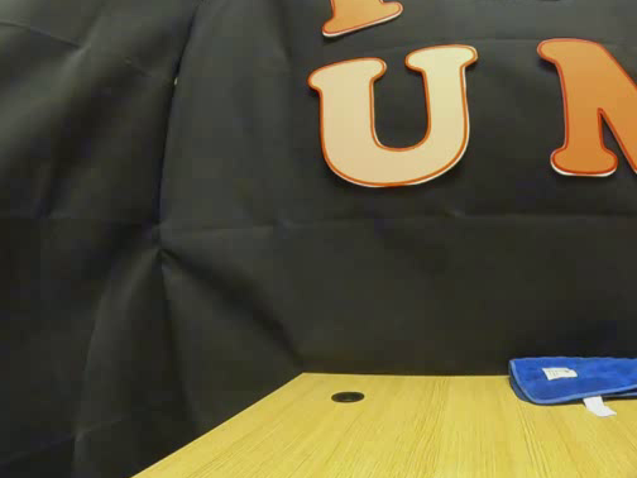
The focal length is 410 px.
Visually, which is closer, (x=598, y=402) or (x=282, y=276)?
(x=598, y=402)

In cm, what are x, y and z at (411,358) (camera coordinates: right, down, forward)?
(17.4, 25.6, 71.8)

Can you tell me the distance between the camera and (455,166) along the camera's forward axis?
2.231 feet

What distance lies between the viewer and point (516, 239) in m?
0.64

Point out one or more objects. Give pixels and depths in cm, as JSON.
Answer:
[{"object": "bench", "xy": [293, 462], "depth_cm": 39.4}]

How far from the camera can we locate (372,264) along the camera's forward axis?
0.74 m

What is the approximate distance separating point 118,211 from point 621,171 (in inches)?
34.56

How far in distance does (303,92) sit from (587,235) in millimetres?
629

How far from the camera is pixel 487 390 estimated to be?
610 mm

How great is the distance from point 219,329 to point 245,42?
2.348 ft

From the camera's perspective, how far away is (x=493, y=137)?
25.70 inches

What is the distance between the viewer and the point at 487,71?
65.3 cm

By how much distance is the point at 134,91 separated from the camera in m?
0.69

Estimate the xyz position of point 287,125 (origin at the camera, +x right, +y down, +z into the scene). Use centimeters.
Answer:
(-7.1, -26.6, 81.0)

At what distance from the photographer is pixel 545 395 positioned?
0.52 meters

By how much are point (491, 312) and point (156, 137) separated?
2.464 feet

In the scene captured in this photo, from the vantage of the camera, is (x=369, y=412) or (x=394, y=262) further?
(x=394, y=262)

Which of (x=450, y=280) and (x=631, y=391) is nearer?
(x=631, y=391)
